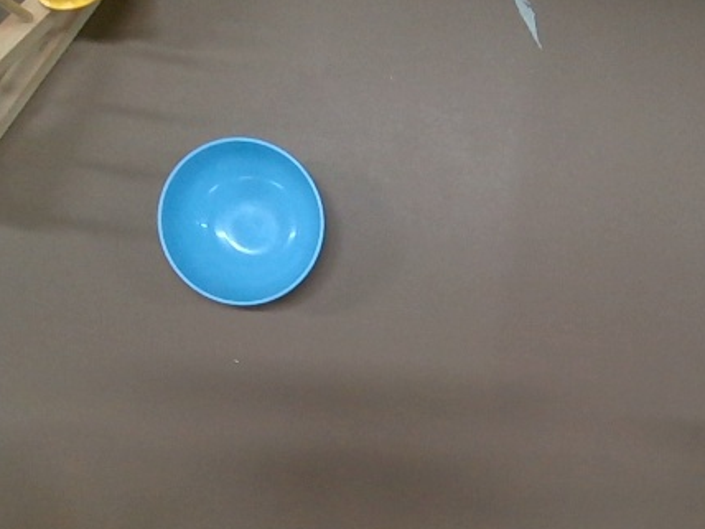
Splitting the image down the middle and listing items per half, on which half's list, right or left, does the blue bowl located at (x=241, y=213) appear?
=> Left.
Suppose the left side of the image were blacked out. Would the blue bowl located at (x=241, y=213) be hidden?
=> Yes.
